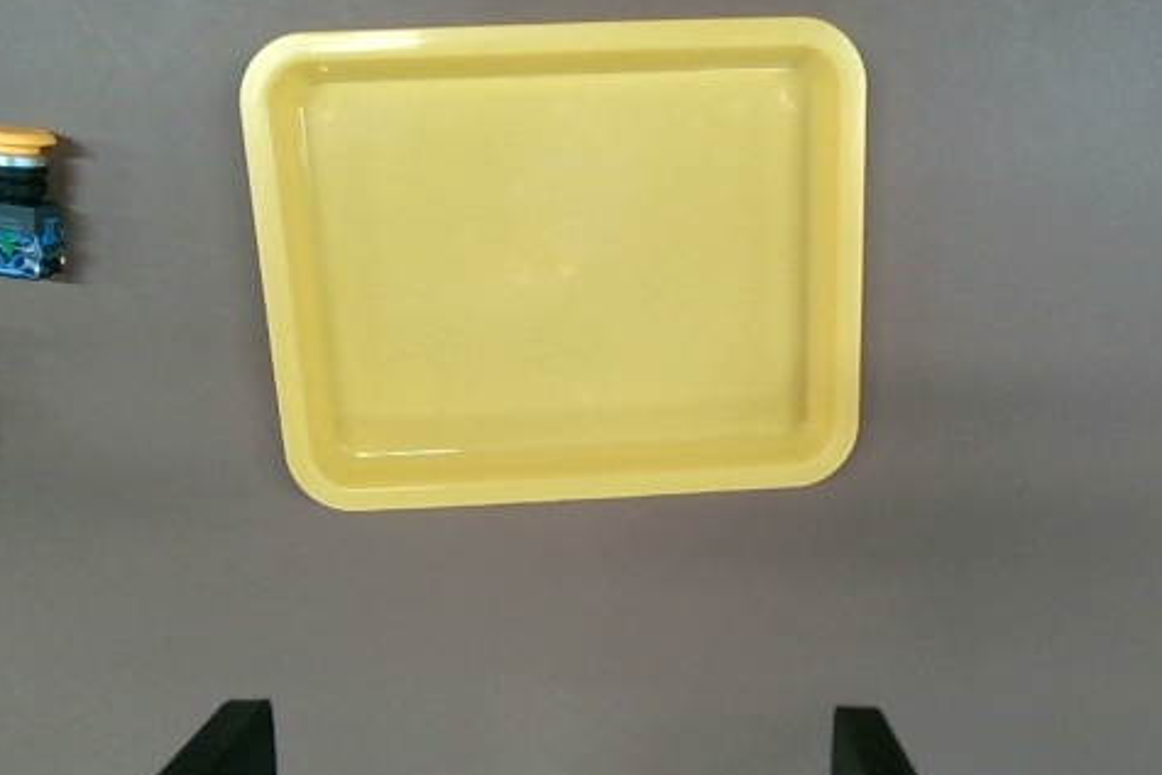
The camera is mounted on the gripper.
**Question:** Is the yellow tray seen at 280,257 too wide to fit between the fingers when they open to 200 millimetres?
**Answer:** yes

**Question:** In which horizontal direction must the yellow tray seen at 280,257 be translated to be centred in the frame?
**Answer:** right

